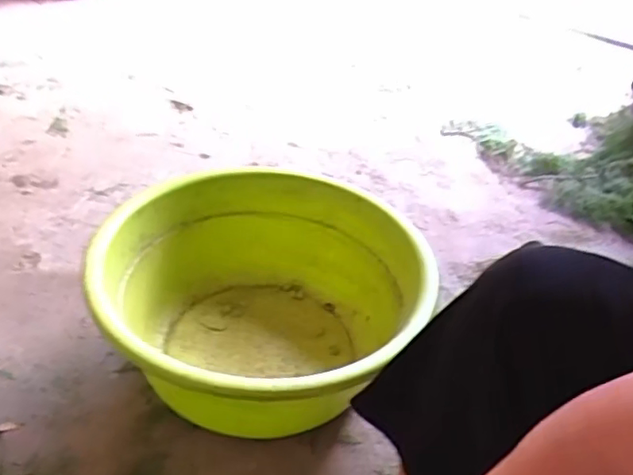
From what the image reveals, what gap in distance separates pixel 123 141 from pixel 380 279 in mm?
713

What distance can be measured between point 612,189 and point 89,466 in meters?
1.170

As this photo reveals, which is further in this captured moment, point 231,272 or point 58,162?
point 58,162

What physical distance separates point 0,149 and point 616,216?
1330 mm

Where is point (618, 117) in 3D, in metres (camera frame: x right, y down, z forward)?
(0.849, -0.336, 1.675)

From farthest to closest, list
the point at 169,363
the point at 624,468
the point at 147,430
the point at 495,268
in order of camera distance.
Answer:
1. the point at 147,430
2. the point at 169,363
3. the point at 495,268
4. the point at 624,468

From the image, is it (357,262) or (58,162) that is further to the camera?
(58,162)

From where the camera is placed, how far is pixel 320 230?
38.34 inches

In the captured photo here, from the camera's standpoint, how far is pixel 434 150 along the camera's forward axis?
4.731ft

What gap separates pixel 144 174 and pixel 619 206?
1.002m

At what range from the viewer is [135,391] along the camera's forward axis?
84.9 cm

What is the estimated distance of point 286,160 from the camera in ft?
4.701

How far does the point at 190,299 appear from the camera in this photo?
0.964 meters

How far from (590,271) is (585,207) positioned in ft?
3.161

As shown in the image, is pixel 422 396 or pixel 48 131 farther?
pixel 48 131

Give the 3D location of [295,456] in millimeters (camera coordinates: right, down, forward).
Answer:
(-28, 286, 777)

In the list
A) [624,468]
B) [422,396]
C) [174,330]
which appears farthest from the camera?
[174,330]

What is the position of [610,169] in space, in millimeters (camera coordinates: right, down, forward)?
(694, -160, 1406)

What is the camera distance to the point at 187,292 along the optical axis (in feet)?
3.150

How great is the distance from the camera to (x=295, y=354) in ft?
2.930

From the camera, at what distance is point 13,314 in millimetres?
901

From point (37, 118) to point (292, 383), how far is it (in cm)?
110.0

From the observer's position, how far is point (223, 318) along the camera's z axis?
3.089 ft
